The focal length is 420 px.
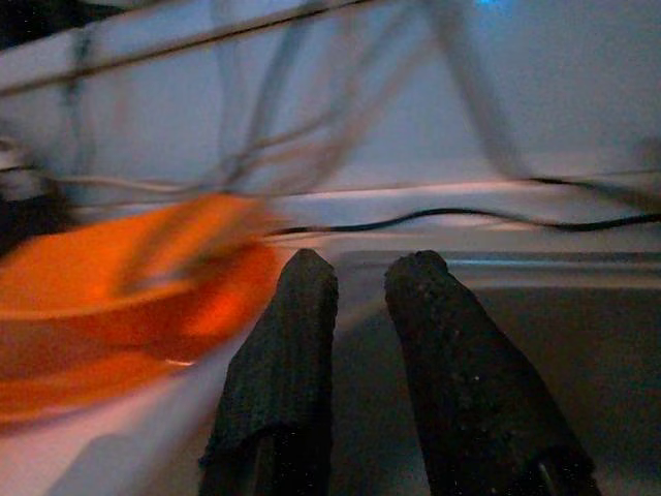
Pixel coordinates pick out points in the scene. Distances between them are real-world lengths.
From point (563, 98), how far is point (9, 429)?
1.367 feet

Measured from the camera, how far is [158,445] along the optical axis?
200 millimetres

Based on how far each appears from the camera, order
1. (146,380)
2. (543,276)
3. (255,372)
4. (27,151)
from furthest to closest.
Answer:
(27,151) > (543,276) > (146,380) > (255,372)

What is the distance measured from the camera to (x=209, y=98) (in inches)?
16.32

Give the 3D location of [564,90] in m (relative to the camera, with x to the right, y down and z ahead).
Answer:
(0.173, -0.112, 0.304)

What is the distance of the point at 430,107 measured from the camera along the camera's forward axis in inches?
13.72

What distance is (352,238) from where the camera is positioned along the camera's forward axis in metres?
0.390

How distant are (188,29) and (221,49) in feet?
0.112

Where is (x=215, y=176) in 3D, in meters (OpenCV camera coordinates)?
(-0.123, -0.070, 0.440)

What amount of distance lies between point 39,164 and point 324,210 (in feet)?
1.354

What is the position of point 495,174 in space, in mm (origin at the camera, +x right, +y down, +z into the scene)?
(141, -58, 355)

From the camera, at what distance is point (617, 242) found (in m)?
0.301

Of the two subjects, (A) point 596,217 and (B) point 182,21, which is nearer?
(A) point 596,217

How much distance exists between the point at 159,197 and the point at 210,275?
0.956 feet

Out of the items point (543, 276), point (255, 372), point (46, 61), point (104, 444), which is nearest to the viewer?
point (255, 372)

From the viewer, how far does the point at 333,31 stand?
34.2 cm

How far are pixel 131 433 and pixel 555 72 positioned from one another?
358 millimetres

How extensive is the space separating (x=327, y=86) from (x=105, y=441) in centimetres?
30.7

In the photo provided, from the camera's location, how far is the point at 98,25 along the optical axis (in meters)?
0.415

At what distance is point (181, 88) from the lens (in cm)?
42.3

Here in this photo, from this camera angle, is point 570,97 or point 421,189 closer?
point 570,97

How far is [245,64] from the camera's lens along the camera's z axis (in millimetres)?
384

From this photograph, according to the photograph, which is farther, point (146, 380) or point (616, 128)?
point (616, 128)
